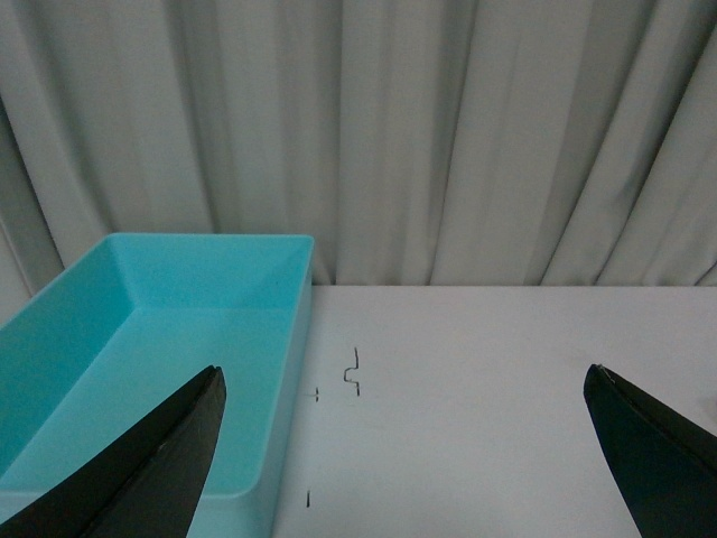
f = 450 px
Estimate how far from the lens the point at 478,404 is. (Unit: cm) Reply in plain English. Looking through the camera, the point at 478,404 is about 43.5 centimetres away.
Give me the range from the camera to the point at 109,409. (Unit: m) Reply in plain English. Along the camera's viewing axis, the point at 109,409 is 0.417 metres out.
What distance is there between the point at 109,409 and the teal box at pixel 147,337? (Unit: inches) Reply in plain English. The teal box at pixel 147,337 lies at a distance from the point at 109,409 of about 4.1 inches.
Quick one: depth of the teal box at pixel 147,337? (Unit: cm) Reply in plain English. The z-distance from the camera to the teal box at pixel 147,337 is 50.5 centimetres.
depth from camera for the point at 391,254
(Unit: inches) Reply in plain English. Seen from the camera, the point at 391,254 lies at a depth of 22.9 inches.
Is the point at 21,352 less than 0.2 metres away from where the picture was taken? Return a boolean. False
